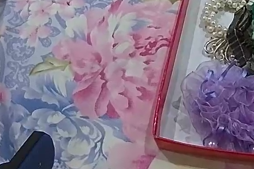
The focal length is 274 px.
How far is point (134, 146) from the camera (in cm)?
21.6
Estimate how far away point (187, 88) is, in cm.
21.4
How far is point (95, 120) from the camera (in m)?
0.231
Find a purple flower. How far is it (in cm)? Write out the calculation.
Pixel: (231, 110)
Edges: (222, 149), (238, 66)
Span in the image = √((238 - 222)² + (149 - 66)²) = 85 px
Real span ≈ 6.7 cm
Distance = focal length × real span / span in the image = 274 × 6.7 / 85 = 21.6 cm
